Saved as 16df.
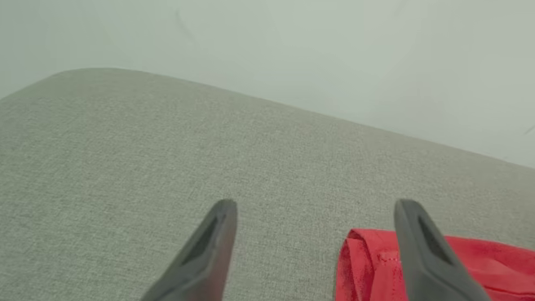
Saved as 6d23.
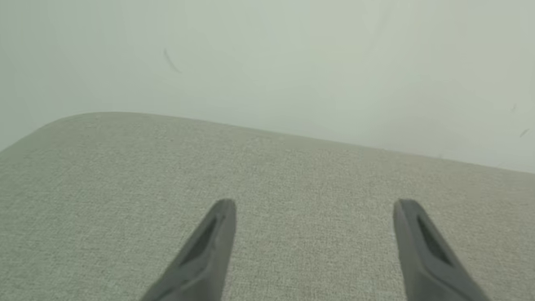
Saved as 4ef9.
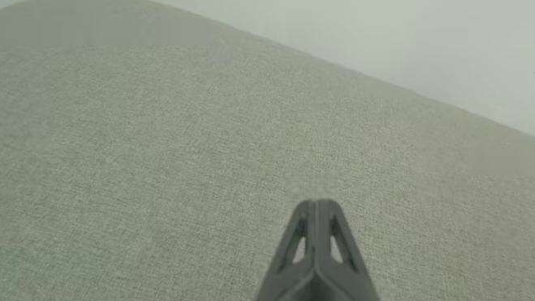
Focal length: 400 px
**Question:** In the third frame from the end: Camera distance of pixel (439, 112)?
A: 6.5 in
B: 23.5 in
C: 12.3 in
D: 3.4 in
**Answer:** B

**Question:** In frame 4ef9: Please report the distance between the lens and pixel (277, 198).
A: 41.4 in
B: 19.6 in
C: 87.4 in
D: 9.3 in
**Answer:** D

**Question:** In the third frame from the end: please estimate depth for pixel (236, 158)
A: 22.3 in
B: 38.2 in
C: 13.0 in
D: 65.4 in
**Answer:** C

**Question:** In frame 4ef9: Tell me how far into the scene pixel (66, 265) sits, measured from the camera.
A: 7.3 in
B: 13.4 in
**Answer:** A

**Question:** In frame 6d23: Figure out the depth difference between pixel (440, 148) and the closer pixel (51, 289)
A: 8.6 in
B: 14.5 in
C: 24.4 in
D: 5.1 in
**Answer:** B

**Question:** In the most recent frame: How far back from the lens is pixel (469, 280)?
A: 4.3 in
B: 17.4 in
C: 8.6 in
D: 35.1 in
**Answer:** C

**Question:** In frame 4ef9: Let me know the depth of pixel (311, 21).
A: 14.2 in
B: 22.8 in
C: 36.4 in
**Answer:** B

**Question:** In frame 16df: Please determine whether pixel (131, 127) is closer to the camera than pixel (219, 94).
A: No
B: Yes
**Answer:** B

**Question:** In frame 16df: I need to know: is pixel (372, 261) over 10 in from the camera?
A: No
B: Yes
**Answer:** A

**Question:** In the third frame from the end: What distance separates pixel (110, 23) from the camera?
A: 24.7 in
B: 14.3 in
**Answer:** A

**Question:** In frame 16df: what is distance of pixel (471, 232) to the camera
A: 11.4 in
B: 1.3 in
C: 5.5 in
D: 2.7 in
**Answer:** A

